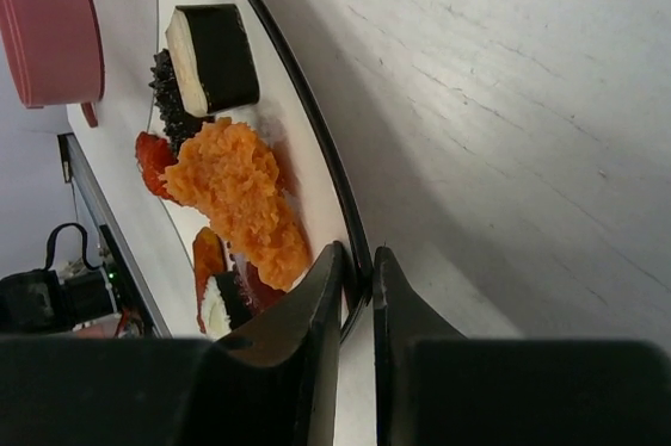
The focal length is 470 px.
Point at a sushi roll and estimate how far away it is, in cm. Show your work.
Location: (208, 43)
Opposite edges: (197, 6), (225, 109)
Size in pixels = sqrt((225 - 197)^2 + (109 - 6)^2) = 107 px
Physical size ≈ 3.9 cm
Distance = focal length * physical size / size in pixels = 470 * 3.9 / 107 = 17.1 cm
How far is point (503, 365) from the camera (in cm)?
3.2
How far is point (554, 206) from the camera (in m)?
0.122
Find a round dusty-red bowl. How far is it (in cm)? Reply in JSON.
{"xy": [49, 25], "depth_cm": 41.9}
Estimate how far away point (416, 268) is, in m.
0.168
